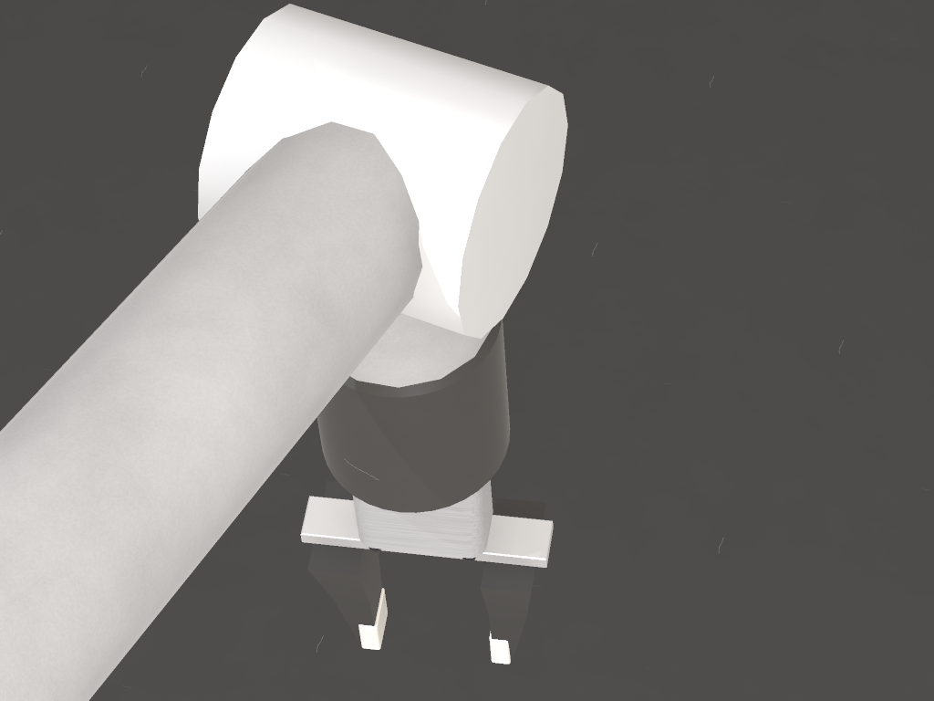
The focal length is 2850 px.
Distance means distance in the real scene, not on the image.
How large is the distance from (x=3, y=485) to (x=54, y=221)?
2.07 meters

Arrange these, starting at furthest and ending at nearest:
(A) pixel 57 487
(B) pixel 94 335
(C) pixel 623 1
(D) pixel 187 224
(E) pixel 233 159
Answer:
(C) pixel 623 1 > (D) pixel 187 224 > (E) pixel 233 159 > (B) pixel 94 335 > (A) pixel 57 487

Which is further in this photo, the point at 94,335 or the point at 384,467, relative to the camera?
the point at 384,467

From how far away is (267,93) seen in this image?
836 mm

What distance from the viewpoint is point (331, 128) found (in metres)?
0.83

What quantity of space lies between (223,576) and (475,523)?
1492 millimetres

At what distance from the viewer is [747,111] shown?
9.236 ft

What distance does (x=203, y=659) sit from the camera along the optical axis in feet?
7.91

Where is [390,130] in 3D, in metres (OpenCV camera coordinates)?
(-0.022, -0.063, 0.825)

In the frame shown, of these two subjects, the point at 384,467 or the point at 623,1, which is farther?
the point at 623,1

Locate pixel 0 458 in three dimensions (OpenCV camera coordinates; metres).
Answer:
(-0.116, 0.027, 0.706)

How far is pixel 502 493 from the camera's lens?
2.52m

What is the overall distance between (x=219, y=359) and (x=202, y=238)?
53 mm

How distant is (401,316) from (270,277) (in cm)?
10.8

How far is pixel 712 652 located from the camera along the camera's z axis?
240.8 cm

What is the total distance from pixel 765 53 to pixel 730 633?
27.73 inches

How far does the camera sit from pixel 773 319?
2643 mm

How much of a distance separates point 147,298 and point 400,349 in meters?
0.14

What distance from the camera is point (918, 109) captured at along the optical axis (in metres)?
2.81

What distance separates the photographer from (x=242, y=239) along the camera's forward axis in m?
0.78

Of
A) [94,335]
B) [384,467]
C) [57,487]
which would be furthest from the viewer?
[384,467]

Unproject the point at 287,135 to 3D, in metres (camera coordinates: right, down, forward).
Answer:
(-0.052, -0.063, 0.831)

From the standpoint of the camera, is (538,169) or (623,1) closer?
(538,169)
